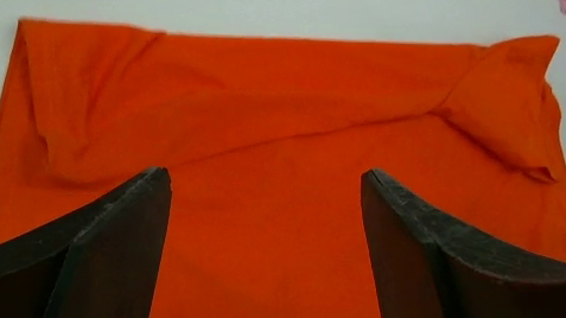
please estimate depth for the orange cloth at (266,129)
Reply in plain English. The range from the camera to the orange cloth at (266,129) is 40.1 centimetres.
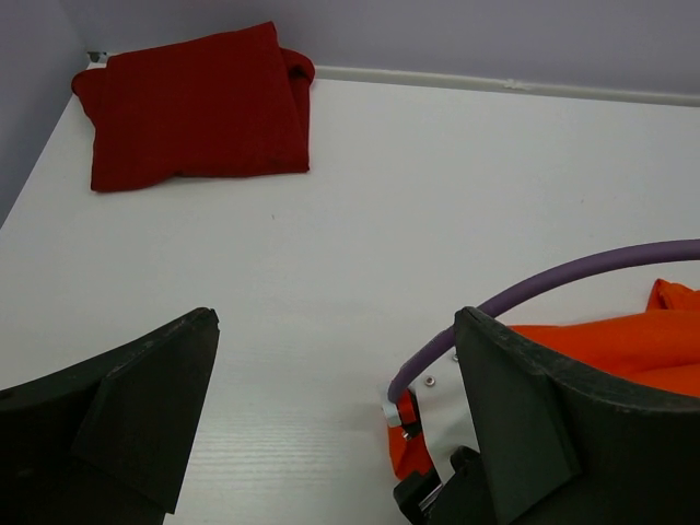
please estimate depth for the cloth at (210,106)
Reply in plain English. The range from the camera to the cloth at (210,106) is 50.0 centimetres.
